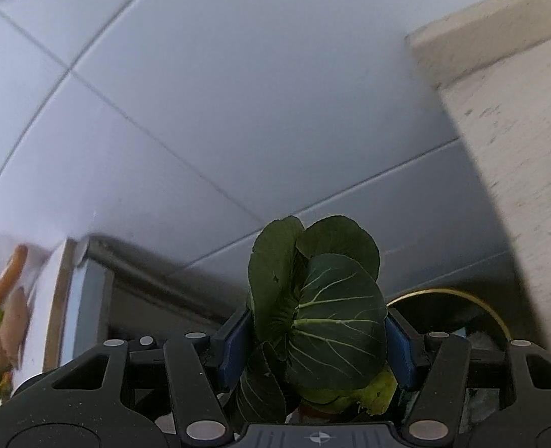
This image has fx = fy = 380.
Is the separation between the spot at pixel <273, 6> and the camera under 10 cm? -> nope
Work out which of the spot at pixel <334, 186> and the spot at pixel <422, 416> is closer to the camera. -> the spot at pixel <422, 416>
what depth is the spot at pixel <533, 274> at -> 14.6 cm
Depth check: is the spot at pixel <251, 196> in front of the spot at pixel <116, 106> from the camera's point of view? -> nope
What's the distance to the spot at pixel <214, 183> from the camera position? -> 33.9 cm
